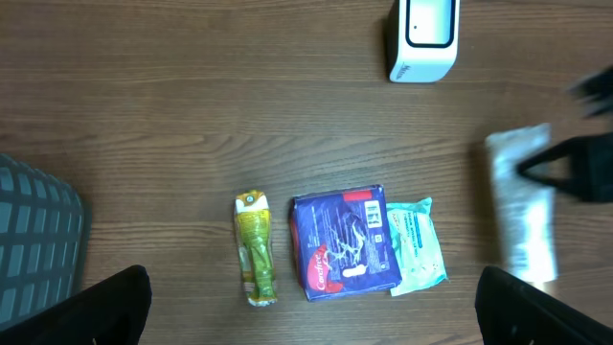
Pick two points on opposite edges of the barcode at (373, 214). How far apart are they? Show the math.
True size ≈ 3.2 cm
Opposite edges: (371, 200), (375, 226)
Size in pixels = sqrt((375 - 371)^2 + (226 - 200)^2) = 26 px
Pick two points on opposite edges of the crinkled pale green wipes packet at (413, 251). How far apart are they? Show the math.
True size ≈ 11.5 cm
Opposite edges: (407, 203), (419, 289)
Size in pixels = sqrt((419 - 407)^2 + (289 - 203)^2) = 87 px
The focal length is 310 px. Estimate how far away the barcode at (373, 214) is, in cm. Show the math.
Distance from the camera = focal length * true size / size in pixels = 310 * 3.2 / 26 = 38.2 cm
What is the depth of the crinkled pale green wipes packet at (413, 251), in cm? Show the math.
Distance from the camera = focal length * true size / size in pixels = 310 * 11.5 / 87 = 41.0 cm
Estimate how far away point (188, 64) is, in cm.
47.0
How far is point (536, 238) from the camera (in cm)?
39.6
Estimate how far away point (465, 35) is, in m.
0.53
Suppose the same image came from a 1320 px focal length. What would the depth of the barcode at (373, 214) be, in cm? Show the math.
Distance from the camera = focal length * true size / size in pixels = 1320 * 3.2 / 26 = 162.5 cm
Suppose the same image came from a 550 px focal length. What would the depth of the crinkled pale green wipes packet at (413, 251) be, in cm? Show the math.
Distance from the camera = focal length * true size / size in pixels = 550 * 11.5 / 87 = 72.7 cm
